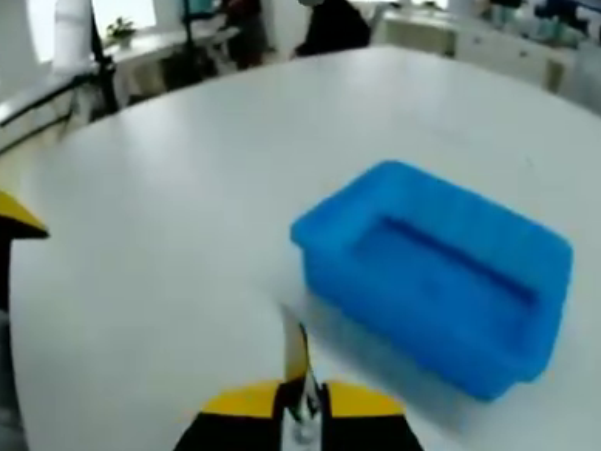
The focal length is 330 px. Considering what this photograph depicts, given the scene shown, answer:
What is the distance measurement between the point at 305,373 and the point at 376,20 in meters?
2.066

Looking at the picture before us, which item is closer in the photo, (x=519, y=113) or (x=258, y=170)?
(x=258, y=170)

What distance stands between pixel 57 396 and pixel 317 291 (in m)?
0.205

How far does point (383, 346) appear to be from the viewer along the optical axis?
0.634ft

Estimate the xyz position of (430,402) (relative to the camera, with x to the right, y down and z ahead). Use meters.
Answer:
(0.076, 0.103, 0.161)

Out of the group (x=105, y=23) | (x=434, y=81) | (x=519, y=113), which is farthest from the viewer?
(x=105, y=23)

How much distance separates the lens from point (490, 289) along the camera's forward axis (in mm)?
214

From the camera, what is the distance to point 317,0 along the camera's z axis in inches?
57.13

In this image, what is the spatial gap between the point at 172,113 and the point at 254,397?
22.69 inches

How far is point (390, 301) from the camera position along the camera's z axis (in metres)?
0.170

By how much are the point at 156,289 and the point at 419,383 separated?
20.0cm

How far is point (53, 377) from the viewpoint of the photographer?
0.556 ft

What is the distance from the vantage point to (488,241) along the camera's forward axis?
223mm

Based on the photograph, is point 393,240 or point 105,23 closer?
point 393,240

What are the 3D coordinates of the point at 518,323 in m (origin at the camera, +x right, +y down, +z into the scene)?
(0.155, 0.070, 0.189)

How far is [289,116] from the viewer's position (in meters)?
0.489

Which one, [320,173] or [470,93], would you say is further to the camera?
[470,93]

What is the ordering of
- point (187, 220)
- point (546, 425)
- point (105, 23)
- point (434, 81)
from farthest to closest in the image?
point (105, 23) → point (434, 81) → point (187, 220) → point (546, 425)

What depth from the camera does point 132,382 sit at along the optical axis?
0.175 metres

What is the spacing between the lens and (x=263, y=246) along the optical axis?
0.886 ft

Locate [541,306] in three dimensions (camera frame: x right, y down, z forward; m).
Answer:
(0.172, 0.058, 0.183)

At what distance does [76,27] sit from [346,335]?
85.4 cm

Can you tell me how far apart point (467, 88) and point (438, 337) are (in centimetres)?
65.3
